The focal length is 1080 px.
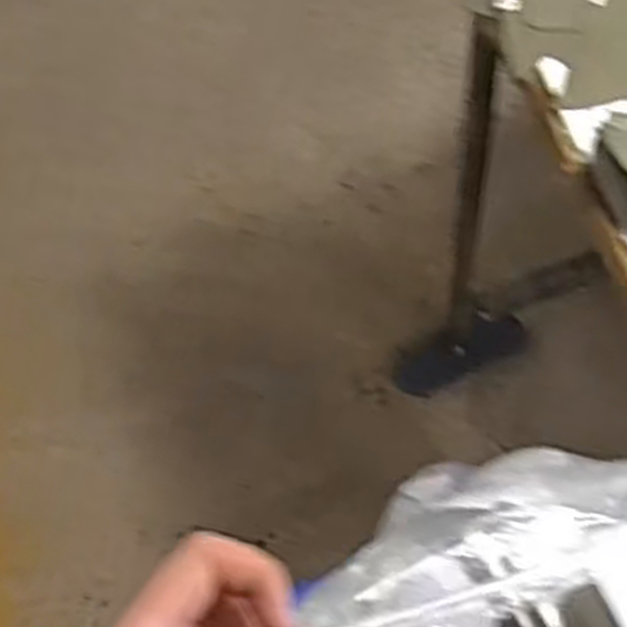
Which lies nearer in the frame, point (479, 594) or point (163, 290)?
point (479, 594)

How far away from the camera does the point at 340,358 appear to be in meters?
1.519

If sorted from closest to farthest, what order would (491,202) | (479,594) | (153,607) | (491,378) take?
(153,607), (479,594), (491,202), (491,378)

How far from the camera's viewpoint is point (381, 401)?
148.4 centimetres

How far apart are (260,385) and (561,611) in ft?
3.607

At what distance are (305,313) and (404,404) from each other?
0.645 ft

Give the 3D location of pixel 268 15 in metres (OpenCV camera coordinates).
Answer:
(-0.074, -0.484, 1.733)

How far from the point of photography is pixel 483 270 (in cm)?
135.4

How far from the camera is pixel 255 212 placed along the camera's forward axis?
1.596 metres

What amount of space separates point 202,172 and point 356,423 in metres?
0.449

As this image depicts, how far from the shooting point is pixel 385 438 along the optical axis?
1.465 meters

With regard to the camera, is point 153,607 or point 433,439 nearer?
point 153,607

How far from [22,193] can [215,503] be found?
0.554 m

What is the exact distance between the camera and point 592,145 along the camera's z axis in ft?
2.136

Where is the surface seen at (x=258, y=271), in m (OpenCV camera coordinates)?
(-0.079, -0.061, 1.574)

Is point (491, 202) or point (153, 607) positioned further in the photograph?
point (491, 202)

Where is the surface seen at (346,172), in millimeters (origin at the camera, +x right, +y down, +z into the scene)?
(50, -213, 1617)

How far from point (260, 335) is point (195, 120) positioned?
0.362 metres

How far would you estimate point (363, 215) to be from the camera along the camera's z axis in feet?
5.231

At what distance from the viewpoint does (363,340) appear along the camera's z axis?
1.525m

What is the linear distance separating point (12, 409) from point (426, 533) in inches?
44.96

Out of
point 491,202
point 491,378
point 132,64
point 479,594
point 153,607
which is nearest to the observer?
point 153,607

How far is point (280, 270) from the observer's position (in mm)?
1572
